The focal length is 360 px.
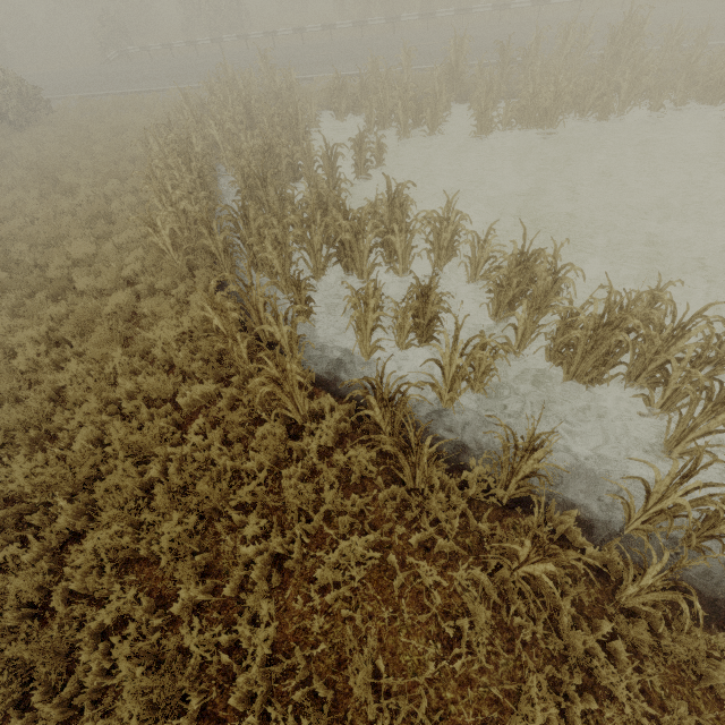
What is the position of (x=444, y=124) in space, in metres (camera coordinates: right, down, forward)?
(3.00, -8.70, 13.23)

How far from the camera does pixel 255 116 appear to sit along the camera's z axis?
12.7m

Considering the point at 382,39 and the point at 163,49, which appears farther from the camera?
the point at 163,49

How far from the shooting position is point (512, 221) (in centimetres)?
976

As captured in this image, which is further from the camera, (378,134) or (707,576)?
(378,134)

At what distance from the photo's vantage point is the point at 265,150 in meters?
10.4

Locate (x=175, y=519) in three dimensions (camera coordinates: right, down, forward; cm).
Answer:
(-229, 192, 443)

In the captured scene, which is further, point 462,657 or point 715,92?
point 715,92

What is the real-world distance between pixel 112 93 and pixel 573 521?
29732 mm

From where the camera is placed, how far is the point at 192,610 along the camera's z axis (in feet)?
14.5

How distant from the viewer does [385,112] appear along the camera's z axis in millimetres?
13062

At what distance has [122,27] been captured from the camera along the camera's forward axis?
1059 inches

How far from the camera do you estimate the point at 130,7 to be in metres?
31.4

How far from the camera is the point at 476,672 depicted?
3.76 m

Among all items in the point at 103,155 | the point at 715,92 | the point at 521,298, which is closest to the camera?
the point at 521,298

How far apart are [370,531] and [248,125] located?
14.3 metres

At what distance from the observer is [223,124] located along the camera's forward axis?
11.7m

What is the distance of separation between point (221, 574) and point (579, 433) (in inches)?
213

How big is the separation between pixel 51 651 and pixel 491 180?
13704 millimetres

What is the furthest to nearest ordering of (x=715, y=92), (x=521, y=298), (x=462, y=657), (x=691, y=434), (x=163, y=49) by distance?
(x=163, y=49) > (x=715, y=92) > (x=521, y=298) > (x=691, y=434) > (x=462, y=657)

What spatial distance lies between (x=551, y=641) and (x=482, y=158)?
1319cm

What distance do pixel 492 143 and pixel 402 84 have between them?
3.82 meters
